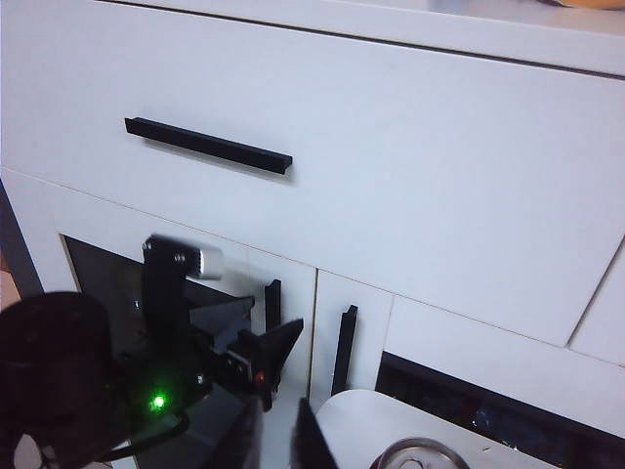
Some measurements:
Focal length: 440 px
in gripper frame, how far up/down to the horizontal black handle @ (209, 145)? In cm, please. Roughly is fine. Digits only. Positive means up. -4
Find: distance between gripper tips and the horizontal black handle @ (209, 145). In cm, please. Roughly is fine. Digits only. 29
